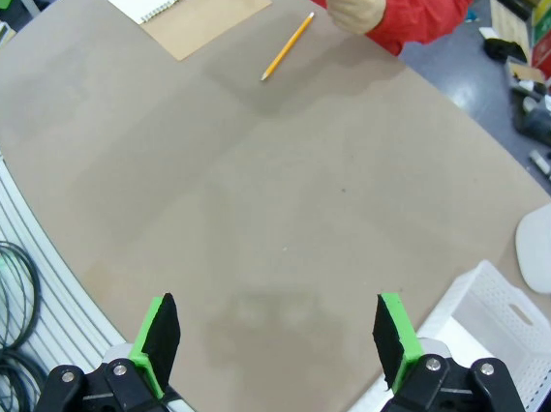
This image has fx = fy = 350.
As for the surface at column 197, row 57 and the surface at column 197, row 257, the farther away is the surface at column 197, row 57.
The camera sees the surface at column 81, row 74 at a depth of 20.7 inches.
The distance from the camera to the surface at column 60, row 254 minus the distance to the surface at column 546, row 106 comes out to -35.7 inches.
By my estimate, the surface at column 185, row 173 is 18.6 inches from the camera.
